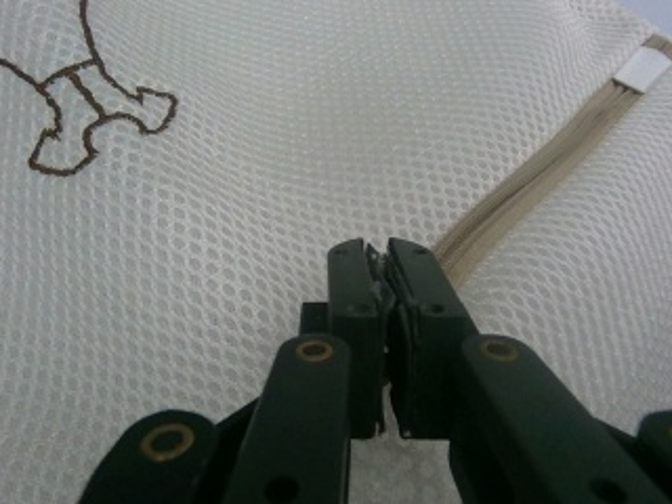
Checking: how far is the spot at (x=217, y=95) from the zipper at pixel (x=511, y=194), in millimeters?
approx 99 mm
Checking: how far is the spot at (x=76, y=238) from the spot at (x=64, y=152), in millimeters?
approx 28 mm
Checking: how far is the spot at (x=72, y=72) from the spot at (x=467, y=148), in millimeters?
approx 125 mm
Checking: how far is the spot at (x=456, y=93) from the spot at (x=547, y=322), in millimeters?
approx 86 mm
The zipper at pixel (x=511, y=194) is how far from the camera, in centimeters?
14.2 cm.
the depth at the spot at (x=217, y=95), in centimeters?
About 14.8 cm.
